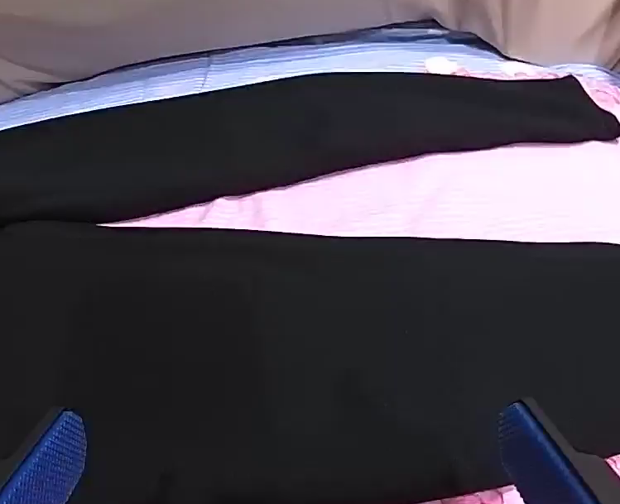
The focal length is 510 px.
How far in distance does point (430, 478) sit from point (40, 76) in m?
0.560

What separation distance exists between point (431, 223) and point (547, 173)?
0.127 meters

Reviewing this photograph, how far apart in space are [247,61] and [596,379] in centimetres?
46.3

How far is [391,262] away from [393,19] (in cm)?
37.4

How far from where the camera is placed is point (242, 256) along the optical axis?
0.910 ft

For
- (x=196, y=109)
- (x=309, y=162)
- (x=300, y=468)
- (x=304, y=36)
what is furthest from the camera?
(x=304, y=36)

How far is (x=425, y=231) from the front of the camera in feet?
1.001

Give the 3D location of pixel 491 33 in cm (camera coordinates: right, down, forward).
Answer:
(20.7, -24.8, 51.8)

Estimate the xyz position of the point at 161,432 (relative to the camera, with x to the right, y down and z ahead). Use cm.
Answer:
(-5.9, 7.3, 19.1)

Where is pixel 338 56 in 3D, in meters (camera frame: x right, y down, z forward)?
(0.033, -0.213, 0.531)

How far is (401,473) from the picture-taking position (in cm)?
17.6

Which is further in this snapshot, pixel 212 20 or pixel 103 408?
pixel 212 20

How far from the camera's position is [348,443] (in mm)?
187

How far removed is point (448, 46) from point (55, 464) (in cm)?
57.7

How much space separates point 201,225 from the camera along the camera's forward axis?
0.319 m

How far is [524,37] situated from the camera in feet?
1.661

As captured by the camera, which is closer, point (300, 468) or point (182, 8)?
point (300, 468)

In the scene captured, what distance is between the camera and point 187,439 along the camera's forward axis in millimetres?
190

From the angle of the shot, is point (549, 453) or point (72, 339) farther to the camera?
point (72, 339)

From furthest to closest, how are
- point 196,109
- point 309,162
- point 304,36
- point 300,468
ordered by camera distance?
point 304,36, point 196,109, point 309,162, point 300,468

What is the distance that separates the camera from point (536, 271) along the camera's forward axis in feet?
0.851

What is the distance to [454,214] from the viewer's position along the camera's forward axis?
0.318 metres

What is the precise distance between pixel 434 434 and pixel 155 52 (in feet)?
1.576
